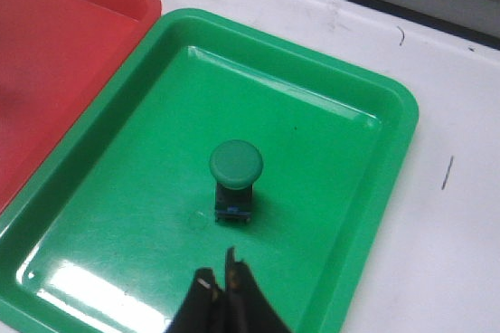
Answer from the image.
**Question:** how wide would u say the green cap is
A. 1.1 cm
B. 3.7 cm
C. 2.0 cm
**Answer:** B.

**Question:** The red tray near 40,40 is how far from the camera?
A. 46.6 cm
B. 166.2 cm
C. 88.0 cm
**Answer:** A.

